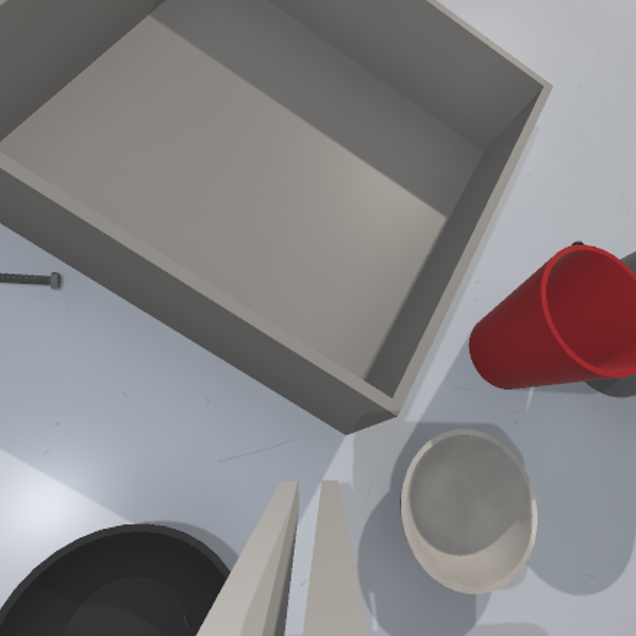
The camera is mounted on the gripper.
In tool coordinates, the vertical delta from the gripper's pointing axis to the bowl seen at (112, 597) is 10 centimeters down.
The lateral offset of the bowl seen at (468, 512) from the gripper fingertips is 8 centimeters right.
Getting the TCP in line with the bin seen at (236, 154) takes 6 centimeters left and 9 centimeters up.
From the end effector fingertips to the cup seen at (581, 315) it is 24 centimeters.
